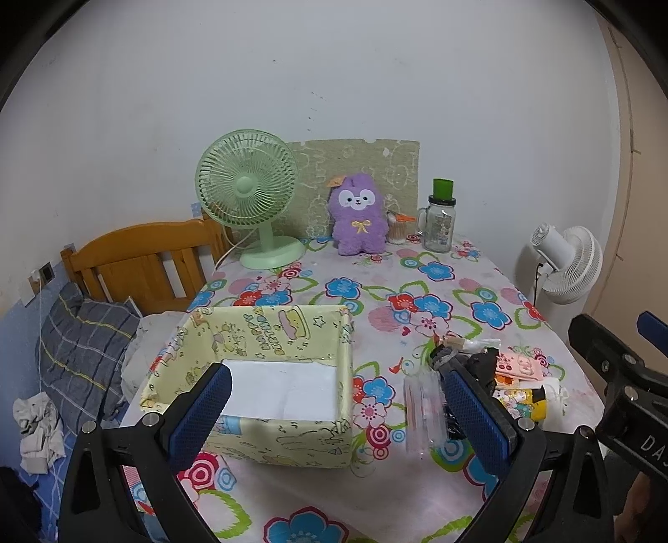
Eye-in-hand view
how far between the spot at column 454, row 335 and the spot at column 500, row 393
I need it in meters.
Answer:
About 0.138 meters.
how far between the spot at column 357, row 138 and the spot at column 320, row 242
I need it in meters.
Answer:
About 0.315 meters.
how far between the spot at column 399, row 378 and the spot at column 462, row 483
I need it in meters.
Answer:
About 0.162 meters.
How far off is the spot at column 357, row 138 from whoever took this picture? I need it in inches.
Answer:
About 23.8 inches.
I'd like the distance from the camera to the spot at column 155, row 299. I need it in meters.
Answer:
About 0.820 meters.
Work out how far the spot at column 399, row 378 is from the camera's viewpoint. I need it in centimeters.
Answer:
About 31.5 centimeters.
